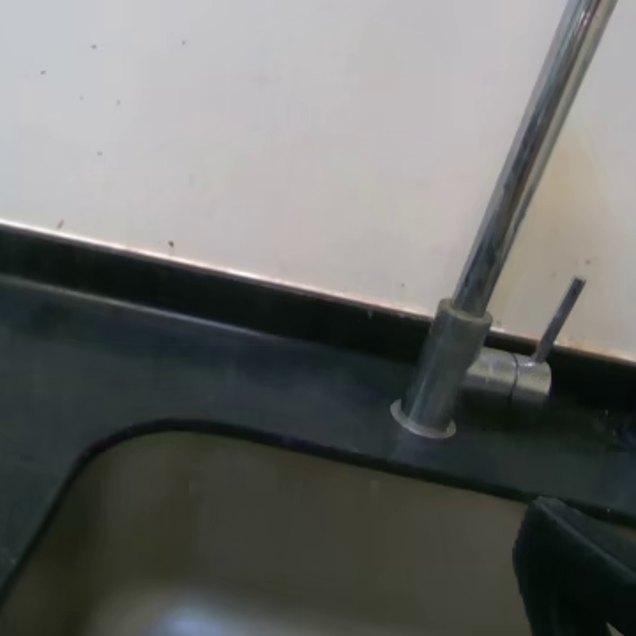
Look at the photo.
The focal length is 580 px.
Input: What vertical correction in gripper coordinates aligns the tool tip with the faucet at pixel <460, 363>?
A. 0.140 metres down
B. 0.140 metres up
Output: A. 0.140 metres down
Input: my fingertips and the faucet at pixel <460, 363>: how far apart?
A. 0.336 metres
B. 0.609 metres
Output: A. 0.336 metres
